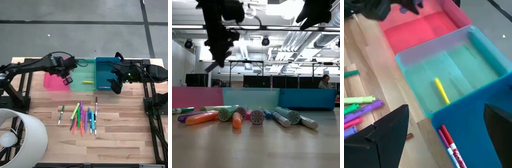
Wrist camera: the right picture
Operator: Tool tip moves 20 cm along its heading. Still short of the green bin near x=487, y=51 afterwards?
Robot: Yes
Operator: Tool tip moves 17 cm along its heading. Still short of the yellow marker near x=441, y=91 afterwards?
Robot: Yes
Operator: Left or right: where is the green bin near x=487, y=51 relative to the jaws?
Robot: Right
